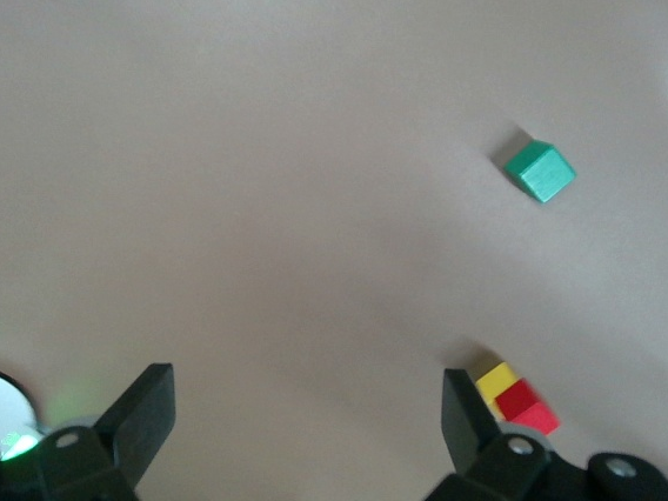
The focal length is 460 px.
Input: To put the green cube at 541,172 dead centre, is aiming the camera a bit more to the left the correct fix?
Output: No.
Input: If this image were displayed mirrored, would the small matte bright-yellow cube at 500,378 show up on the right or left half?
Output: Left.
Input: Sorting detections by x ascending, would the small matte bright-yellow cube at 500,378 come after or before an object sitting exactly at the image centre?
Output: After.
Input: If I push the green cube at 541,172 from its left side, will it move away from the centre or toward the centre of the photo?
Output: Away from the centre.
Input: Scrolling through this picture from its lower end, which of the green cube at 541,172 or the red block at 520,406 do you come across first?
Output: The red block.
